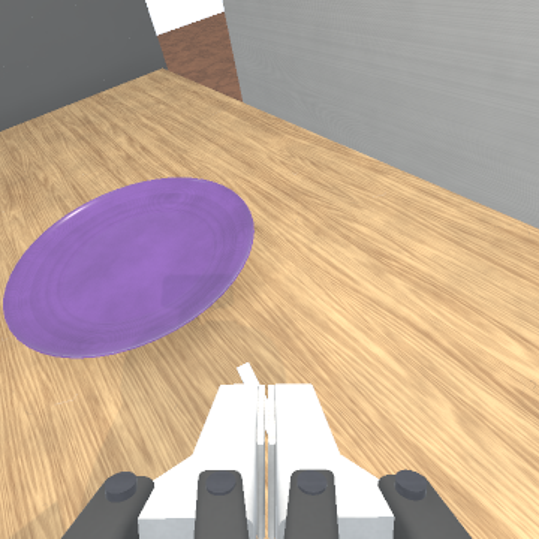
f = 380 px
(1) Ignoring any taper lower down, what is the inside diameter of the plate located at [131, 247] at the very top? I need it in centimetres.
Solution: about 26.2 cm
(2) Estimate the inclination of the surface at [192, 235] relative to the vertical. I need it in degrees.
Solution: about 90°
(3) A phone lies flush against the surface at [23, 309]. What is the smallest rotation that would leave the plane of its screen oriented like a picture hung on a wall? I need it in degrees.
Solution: about 69°
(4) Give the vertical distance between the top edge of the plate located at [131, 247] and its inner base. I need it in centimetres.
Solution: about 1.8 cm
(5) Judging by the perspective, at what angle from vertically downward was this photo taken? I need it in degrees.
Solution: about 45°
